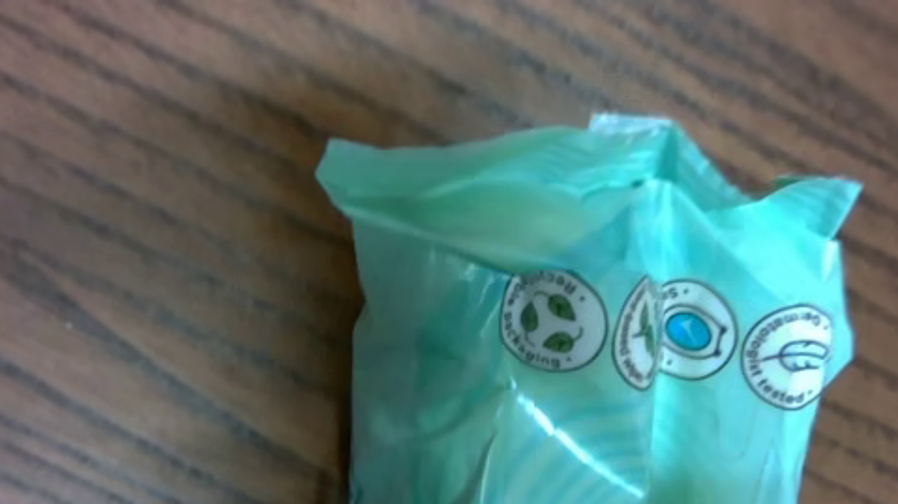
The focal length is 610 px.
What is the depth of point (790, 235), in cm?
9.4
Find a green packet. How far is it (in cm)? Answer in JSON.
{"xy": [606, 336], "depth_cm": 8.1}
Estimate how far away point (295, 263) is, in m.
0.095
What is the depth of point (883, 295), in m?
0.112
